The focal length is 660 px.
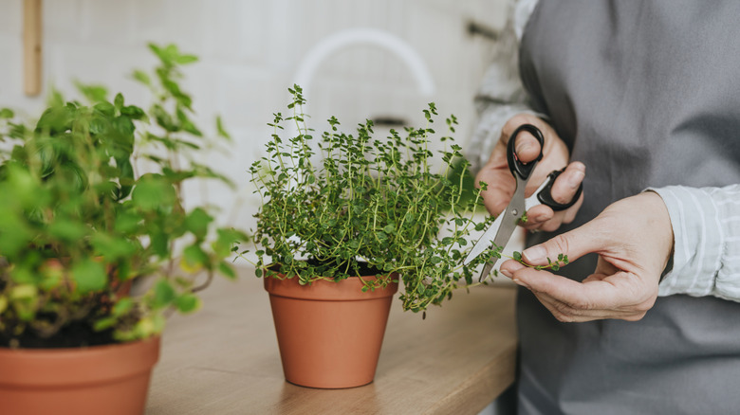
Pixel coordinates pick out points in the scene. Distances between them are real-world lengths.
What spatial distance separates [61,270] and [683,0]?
72 centimetres

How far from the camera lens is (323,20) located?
185 centimetres

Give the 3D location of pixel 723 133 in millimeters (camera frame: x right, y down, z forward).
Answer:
(400, -84, 742)

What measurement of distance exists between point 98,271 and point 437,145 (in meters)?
1.42

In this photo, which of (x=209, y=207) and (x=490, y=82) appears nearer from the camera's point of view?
(x=209, y=207)

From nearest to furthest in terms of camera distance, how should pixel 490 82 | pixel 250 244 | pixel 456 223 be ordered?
pixel 456 223 < pixel 490 82 < pixel 250 244

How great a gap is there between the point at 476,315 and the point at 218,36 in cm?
85

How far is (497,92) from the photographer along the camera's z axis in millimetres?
1060

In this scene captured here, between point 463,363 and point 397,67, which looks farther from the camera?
point 397,67

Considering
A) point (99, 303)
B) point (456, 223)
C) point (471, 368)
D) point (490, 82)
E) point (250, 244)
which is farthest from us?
point (250, 244)

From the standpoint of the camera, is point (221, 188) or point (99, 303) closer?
point (99, 303)

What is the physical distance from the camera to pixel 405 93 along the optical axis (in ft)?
7.80

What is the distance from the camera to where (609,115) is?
31.2 inches

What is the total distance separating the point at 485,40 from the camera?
10.3 feet

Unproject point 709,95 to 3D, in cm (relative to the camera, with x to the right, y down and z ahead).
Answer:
(38, -13, 73)

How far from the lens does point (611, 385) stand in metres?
0.80

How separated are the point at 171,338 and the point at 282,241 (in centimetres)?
30

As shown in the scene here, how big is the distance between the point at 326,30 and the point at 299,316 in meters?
1.41

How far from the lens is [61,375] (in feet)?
1.18

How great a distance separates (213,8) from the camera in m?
1.43

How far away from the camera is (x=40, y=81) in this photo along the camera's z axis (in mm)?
1057

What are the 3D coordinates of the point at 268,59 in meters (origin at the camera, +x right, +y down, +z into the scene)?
(-0.25, -0.37, 1.62)

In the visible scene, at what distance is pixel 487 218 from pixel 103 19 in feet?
2.81
